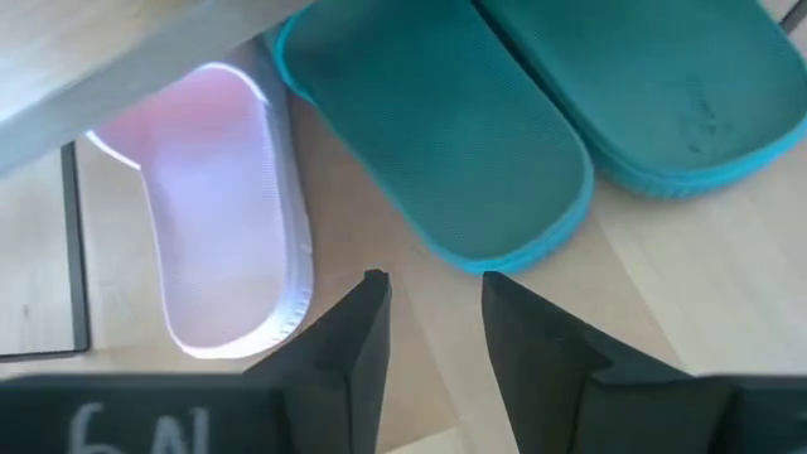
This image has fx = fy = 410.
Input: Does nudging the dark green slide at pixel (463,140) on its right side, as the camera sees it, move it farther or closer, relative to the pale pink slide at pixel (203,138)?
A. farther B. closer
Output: B. closer
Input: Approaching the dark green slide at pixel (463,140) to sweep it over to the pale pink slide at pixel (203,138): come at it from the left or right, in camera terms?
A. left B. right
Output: B. right
